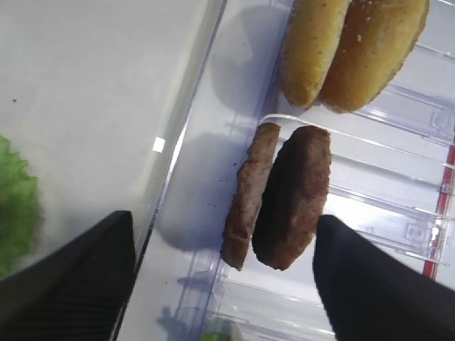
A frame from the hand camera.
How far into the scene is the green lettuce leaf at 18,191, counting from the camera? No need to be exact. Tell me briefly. Looks like 0.23 m.
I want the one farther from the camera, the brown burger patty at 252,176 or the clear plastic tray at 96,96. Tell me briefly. The clear plastic tray is the more distant one.
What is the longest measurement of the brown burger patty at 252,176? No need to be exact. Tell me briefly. Maybe 0.08 m.
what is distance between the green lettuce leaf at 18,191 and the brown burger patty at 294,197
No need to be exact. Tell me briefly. It comes to 0.18 m.
